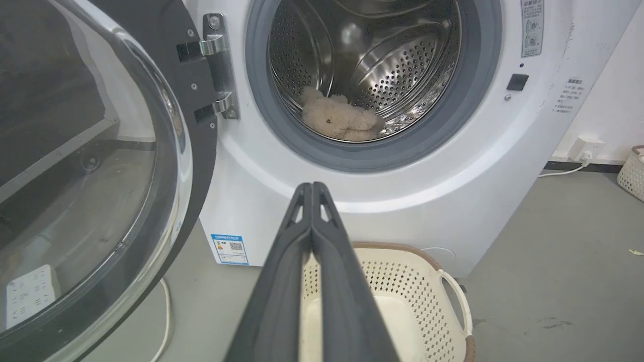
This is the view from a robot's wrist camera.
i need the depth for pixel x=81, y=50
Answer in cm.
17.8 cm
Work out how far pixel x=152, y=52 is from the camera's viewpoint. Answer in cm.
23.6 cm
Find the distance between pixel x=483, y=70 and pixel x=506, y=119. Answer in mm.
93 mm
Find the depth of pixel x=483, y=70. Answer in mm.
322 mm
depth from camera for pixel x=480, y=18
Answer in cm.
28.8 cm
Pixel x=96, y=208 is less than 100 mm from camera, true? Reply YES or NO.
NO
